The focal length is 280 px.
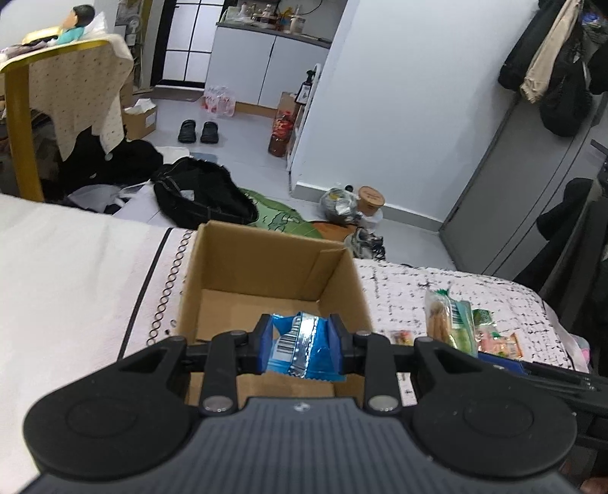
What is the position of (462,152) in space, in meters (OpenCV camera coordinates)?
(0.844, -0.534, 1.246)

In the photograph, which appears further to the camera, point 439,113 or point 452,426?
point 439,113

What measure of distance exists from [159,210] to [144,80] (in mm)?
2361

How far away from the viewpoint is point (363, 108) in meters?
1.131

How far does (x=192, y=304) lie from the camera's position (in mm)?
239

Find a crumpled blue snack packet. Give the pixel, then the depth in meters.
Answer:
(300, 348), 0.136 meters

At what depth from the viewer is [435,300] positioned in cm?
17.5

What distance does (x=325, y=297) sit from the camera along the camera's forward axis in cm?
33.2

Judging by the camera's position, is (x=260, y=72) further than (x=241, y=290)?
Yes

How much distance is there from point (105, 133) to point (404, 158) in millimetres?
1285

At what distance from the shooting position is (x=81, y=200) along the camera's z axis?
85.5cm

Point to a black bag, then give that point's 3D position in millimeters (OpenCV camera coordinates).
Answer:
(201, 194), at (-330, -197, 887)

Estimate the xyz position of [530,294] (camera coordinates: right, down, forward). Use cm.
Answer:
(53.2, 9.5, 49.4)

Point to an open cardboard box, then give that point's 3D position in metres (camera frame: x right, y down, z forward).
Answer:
(344,281), at (0.045, 0.029, 0.294)

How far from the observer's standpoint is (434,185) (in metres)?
1.392

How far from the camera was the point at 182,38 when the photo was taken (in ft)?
6.576

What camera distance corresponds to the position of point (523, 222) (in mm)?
978

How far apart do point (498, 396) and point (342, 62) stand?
49.62 inches

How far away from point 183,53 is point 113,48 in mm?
2471

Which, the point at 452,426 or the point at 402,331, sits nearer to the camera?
the point at 452,426
